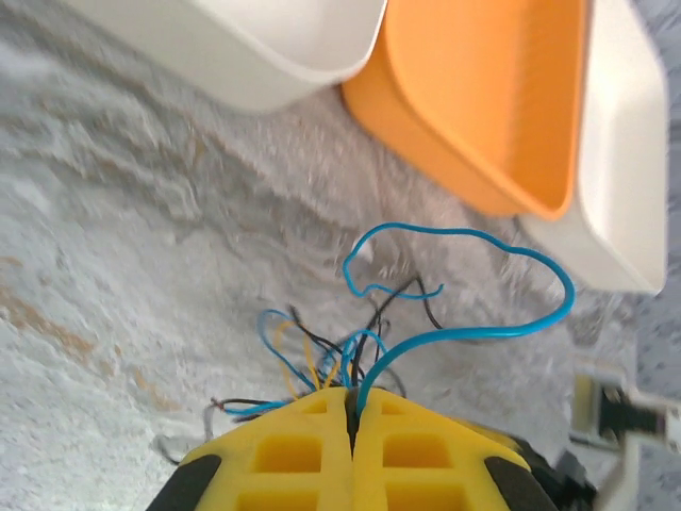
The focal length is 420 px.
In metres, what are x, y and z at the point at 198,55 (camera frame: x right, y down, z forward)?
(-0.072, -0.097, 0.201)

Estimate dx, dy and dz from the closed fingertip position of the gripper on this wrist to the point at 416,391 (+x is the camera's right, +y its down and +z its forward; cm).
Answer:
(5.6, 7.3, 24.2)

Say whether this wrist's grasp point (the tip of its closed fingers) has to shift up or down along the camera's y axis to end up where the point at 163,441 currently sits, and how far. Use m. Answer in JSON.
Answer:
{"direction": "down", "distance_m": 0.061}

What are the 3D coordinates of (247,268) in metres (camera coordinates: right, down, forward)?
(-0.060, 0.008, 0.254)

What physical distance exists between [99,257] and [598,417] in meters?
0.25

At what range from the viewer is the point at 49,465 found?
185mm

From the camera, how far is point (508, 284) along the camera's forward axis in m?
0.43

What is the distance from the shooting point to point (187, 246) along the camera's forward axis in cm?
23.2

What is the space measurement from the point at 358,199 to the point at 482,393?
0.728 feet

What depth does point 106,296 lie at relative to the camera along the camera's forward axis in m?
0.20

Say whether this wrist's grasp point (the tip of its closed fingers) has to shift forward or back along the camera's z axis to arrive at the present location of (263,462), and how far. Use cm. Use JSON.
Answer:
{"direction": "back", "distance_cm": 2.5}

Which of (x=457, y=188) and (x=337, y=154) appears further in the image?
(x=457, y=188)

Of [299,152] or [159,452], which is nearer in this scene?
[159,452]

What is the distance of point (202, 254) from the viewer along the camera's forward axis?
9.34 inches

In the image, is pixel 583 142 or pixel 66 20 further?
pixel 583 142

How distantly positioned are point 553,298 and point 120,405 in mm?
462

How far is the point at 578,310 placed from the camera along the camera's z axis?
1.749 ft

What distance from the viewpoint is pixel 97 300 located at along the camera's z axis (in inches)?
7.97

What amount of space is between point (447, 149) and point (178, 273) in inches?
7.56

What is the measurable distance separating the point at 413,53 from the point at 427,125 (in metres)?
0.13

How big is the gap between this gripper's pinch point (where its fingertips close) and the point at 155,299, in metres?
0.16

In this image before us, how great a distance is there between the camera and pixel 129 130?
21.9 centimetres

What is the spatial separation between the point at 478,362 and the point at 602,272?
208 millimetres

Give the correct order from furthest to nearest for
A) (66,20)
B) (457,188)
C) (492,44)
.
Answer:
(492,44) > (457,188) > (66,20)

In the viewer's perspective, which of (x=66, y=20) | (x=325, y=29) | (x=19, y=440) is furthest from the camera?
(x=325, y=29)

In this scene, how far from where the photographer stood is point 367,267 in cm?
31.5

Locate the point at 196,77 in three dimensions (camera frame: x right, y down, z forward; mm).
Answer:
(-80, -95, 221)
